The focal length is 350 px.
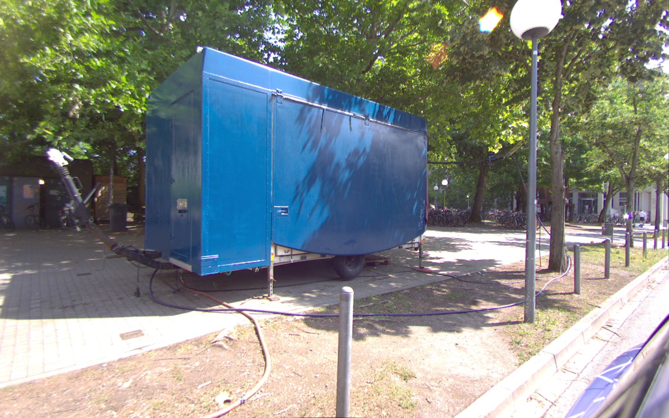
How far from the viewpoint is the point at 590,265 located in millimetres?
8503

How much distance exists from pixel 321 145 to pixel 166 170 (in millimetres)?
2258

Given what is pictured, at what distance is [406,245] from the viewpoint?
6.77 metres

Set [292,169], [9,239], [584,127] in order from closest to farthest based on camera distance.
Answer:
[292,169], [9,239], [584,127]

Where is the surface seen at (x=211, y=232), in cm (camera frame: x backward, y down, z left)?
(-407, 31, 140)

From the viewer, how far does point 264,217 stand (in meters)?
4.52

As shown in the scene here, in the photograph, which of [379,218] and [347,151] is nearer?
[347,151]

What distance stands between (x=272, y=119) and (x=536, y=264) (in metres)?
7.05

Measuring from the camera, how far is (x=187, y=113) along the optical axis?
436 centimetres

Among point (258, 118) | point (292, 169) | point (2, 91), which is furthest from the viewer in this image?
point (2, 91)

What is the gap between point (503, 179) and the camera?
168 ft

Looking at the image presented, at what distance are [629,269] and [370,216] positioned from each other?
6.84 metres

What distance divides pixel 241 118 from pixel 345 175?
187 cm

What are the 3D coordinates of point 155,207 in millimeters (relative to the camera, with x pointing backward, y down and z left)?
(-5391, 40, 2714)

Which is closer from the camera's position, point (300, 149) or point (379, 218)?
point (300, 149)

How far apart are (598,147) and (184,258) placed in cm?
1843

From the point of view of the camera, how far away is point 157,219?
532 centimetres

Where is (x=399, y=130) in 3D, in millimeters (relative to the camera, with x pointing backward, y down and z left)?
(-6404, -1327, -1289)

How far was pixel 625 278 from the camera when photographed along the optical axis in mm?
6912

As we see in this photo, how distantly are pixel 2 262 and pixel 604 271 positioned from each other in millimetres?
12344

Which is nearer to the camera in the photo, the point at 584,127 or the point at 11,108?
the point at 11,108

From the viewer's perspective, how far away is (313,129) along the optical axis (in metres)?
5.02

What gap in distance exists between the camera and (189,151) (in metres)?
4.26
